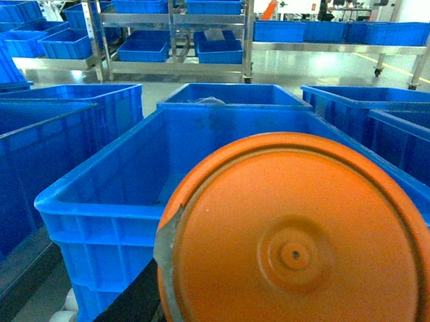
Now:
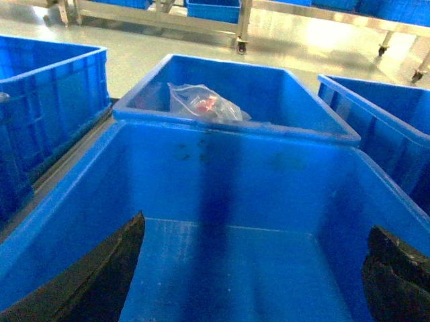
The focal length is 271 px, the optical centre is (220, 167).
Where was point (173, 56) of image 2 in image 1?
[190, 84]
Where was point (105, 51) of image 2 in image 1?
[141, 86]
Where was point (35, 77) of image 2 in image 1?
[104, 98]
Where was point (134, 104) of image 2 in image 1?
[168, 103]
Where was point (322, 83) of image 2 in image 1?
[304, 90]
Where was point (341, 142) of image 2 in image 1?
[298, 109]
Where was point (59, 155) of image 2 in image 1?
hidden
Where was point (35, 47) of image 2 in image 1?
[93, 90]
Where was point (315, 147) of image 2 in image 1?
[280, 112]
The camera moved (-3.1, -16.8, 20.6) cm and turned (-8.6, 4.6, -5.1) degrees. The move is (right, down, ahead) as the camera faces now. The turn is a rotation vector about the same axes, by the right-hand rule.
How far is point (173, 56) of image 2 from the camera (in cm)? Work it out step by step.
Match in image 1: (190, 84)
Lens distortion: small
Corrected for the turn = (190, 84) rotated by (8.6, -4.6, 5.1) degrees = (175, 32)
Shift in y = 32 - 56 = -24 px
Pixels from centre = 32 - 167 = -135 px
Depth = (focal length × move down - pixels from centre × move ahead) / shift = (271 × (-16.8) - (-135) × 20.6) / (-24) = (-4552.8 - (-2781)) / (-24) = -1771.8 / (-24) = 73.8 cm
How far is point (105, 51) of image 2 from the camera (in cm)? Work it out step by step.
Match in image 1: (141, 86)
Lens distortion: small
Corrected for the turn = (141, 86) rotated by (8.6, -4.6, 5.1) degrees = (121, 28)
Shift in y = 28 - 51 = -23 px
Pixels from centre = 28 - 167 = -139 px
Depth = (focal length × move down - pixels from centre × move ahead) / shift = (271 × (-16.8) - (-139) × 20.6) / (-23) = (-4552.8 - (-2863.4)) / (-23) = -1689.4 / (-23) = 73.5 cm
